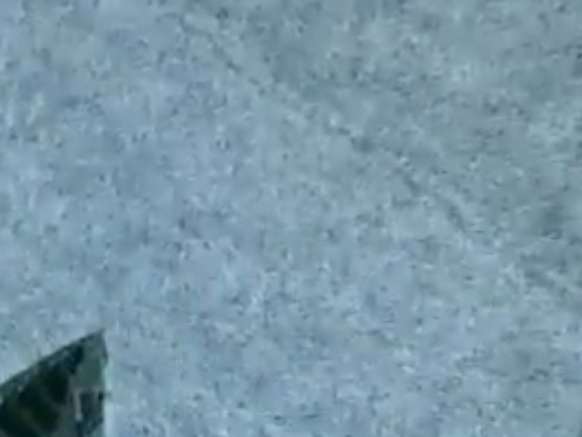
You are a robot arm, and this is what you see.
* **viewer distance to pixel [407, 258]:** 0.269m
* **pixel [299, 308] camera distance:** 0.268m
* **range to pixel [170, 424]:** 0.264m
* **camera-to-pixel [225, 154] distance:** 0.279m
